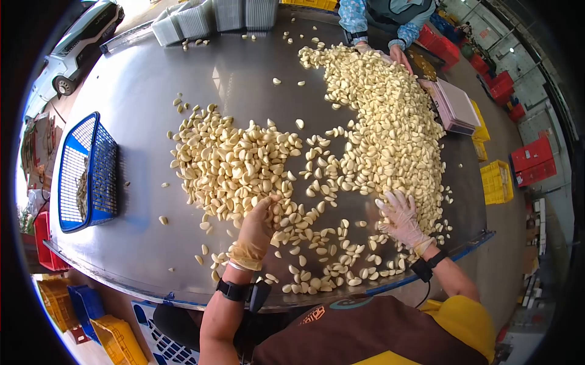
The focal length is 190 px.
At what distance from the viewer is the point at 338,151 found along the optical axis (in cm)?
54.8

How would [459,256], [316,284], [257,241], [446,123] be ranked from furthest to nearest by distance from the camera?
[446,123]
[459,256]
[316,284]
[257,241]

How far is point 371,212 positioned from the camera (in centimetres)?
56.5

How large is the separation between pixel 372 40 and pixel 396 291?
2.178 metres

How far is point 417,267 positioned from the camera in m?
0.405

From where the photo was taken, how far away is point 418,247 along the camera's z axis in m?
0.408

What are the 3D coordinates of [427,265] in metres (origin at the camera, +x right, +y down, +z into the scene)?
(0.324, 0.213, 0.375)

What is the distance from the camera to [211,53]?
625mm

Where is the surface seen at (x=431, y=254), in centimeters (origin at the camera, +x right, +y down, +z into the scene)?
(33.0, 18.3, 37.4)

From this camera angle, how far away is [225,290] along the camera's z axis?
11.39 inches

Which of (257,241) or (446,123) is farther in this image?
(446,123)

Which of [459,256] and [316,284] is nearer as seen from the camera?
[316,284]

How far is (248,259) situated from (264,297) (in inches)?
3.69

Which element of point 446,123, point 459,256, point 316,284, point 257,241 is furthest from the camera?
point 446,123

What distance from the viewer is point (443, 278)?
31.9cm

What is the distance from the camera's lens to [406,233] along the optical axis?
17.33 inches

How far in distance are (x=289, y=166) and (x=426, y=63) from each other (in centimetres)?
120.9

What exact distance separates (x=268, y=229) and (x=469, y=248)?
0.805 m

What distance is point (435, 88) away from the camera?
0.652 metres

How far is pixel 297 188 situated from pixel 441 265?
0.435 metres

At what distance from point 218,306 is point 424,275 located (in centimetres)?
49.5

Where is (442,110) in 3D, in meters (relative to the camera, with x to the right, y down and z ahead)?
(0.648, -0.343, 0.646)
